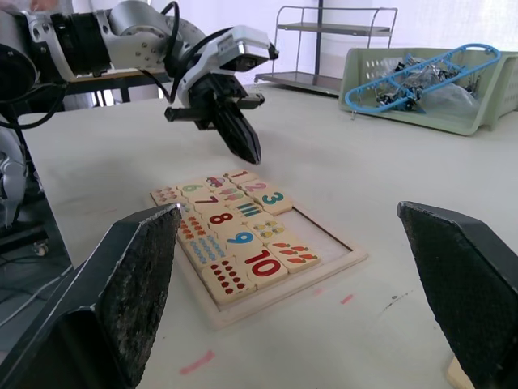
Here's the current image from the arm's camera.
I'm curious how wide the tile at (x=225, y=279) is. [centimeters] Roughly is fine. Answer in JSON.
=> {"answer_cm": 3}
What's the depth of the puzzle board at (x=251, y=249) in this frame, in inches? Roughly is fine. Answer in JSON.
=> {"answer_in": 10}
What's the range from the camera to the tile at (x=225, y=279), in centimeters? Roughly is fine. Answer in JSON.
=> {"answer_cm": 22}
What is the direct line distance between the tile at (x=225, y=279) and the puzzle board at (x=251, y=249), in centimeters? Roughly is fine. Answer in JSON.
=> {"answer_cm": 4}
